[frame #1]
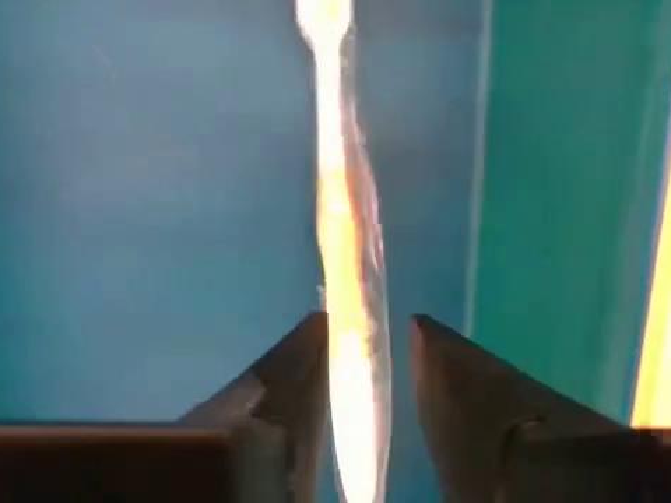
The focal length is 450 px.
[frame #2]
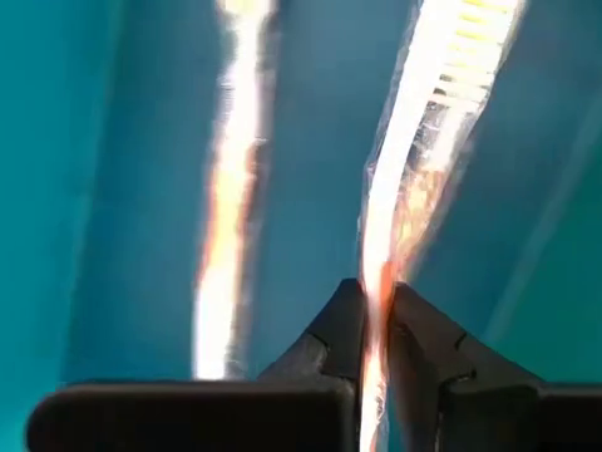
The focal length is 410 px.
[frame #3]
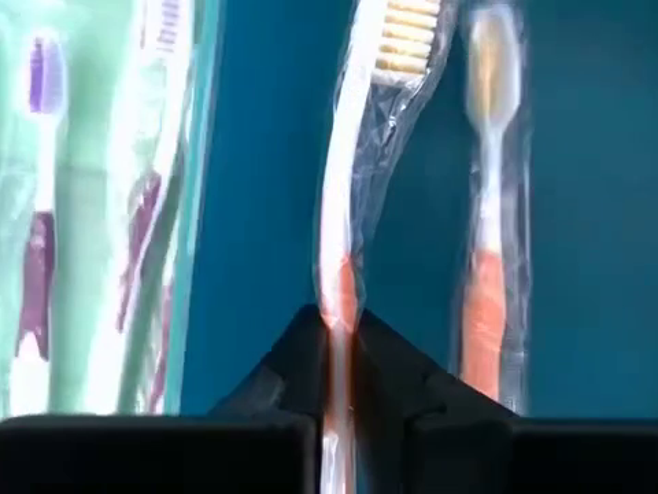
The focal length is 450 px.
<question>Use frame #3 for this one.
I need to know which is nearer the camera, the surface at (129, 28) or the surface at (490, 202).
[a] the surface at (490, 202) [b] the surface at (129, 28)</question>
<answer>a</answer>
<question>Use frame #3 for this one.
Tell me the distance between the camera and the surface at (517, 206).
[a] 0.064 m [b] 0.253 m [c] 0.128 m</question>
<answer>c</answer>
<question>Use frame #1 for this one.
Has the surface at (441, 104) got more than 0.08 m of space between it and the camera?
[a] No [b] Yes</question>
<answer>b</answer>
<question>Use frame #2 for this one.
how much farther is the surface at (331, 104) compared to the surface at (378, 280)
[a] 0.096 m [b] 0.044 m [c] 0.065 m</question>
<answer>b</answer>
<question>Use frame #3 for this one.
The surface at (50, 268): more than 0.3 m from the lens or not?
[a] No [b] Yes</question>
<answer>a</answer>
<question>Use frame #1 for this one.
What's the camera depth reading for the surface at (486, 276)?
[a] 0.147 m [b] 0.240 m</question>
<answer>a</answer>
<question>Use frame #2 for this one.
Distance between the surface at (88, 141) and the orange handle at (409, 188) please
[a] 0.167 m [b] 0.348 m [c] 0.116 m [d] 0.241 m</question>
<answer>c</answer>
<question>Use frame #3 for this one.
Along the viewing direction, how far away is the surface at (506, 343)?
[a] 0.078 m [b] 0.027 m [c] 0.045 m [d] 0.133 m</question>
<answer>d</answer>
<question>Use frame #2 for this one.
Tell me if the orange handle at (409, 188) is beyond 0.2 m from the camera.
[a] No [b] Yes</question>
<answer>a</answer>
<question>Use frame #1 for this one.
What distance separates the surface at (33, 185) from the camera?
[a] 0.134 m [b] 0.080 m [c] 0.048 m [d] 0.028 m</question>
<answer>a</answer>
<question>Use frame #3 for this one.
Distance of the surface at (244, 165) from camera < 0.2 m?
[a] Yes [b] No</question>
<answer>a</answer>
